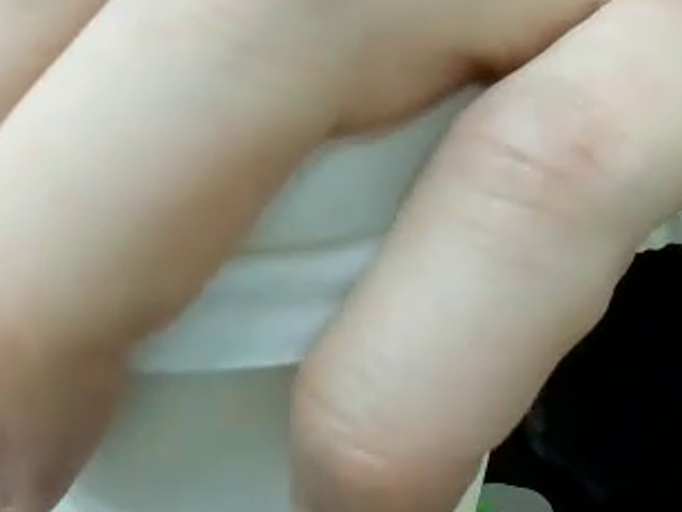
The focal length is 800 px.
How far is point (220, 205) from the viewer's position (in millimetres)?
69

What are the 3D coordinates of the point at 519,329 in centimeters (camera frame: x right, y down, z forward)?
(1.6, 0.6, 7.1)

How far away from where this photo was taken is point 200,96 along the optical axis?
0.216ft

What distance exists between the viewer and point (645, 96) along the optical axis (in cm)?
7.2

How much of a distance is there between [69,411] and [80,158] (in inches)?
0.96

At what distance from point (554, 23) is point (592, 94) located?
0.01 metres

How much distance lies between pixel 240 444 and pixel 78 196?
0.04 metres

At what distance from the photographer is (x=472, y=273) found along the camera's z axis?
70 millimetres

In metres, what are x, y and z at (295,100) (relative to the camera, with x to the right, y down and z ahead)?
(-0.004, -0.013, 0.069)

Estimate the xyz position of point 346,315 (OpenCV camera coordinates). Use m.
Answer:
(0.001, 0.006, 0.074)

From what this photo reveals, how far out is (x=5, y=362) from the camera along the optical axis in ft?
0.22

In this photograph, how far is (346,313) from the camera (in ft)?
0.24

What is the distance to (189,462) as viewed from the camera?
0.279 feet

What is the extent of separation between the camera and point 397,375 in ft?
0.23

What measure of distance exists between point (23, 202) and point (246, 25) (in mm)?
24

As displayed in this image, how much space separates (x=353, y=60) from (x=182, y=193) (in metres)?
0.02

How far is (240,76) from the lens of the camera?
66mm
